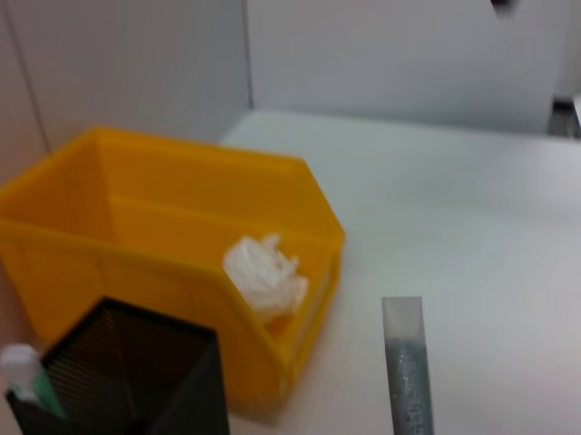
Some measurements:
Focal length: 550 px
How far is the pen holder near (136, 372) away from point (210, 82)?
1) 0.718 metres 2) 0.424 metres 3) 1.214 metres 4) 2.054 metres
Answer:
2
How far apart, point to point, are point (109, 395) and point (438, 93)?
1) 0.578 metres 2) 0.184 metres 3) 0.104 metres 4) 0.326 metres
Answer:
1
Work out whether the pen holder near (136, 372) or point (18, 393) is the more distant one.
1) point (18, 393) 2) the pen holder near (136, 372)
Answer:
2
